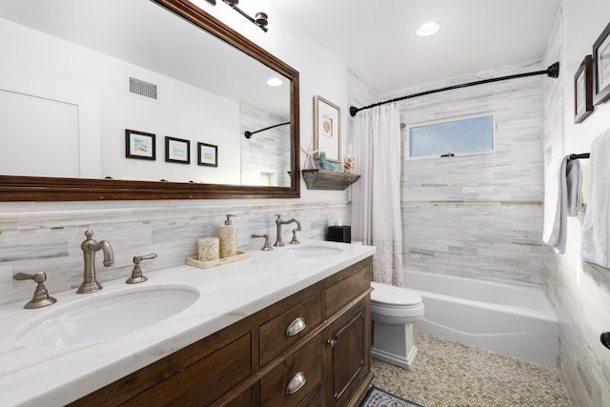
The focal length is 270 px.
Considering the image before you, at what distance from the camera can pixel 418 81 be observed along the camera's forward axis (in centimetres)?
291

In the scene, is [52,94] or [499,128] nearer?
[52,94]

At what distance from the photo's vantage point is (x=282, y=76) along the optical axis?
1.84m

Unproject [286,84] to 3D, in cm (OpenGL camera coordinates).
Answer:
(-13, 83, -188)

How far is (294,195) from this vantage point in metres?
1.95

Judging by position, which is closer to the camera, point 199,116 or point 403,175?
point 199,116

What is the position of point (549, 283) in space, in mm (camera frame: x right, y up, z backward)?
(1968, -644, -2174)

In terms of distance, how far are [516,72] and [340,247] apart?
2432 mm

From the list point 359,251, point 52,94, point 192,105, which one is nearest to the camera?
point 52,94

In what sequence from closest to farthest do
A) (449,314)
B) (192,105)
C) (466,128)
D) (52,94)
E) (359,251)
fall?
(52,94), (192,105), (359,251), (449,314), (466,128)

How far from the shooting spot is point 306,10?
183 cm

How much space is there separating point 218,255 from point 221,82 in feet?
3.02

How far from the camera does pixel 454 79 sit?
110 inches

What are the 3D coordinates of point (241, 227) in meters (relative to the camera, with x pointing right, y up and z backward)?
(-0.37, -0.14, -1.57)

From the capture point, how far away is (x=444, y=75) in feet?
9.12

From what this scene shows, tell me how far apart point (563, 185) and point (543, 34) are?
1627 millimetres

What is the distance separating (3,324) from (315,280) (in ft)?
3.05

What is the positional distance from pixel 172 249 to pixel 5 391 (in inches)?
31.5

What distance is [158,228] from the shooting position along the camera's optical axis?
3.88 feet

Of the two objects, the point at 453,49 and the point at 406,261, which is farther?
the point at 406,261

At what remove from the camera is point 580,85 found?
4.26 feet

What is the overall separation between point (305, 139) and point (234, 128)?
2.26 feet

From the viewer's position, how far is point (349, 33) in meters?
2.09
